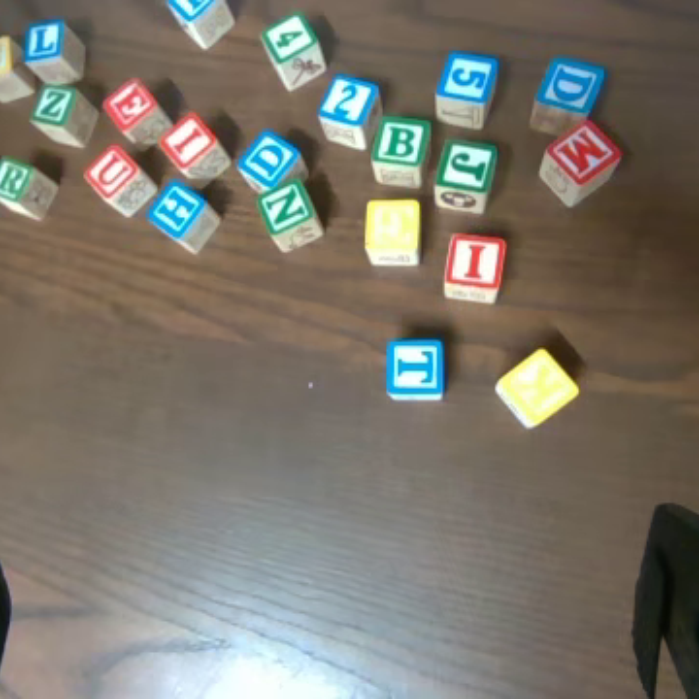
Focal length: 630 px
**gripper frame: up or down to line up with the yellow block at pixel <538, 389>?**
Down.

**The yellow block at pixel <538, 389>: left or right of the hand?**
Right.

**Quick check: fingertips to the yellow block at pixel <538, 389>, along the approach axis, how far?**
21.8 centimetres.

